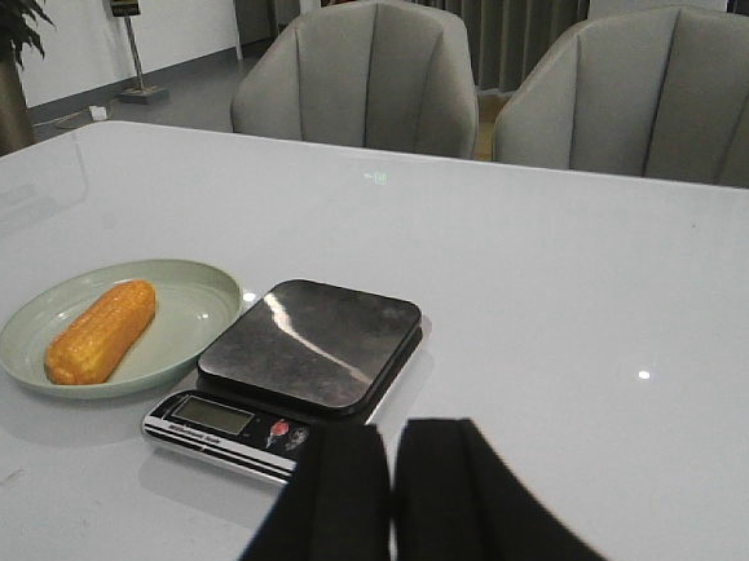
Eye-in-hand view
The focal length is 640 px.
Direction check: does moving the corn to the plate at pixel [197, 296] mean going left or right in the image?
Right.
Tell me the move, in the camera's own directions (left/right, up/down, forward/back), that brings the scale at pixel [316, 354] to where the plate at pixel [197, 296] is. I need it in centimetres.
Left by 12.4 cm, then up by 4.2 cm, then forward by 13.2 cm.
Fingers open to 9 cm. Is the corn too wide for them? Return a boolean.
False
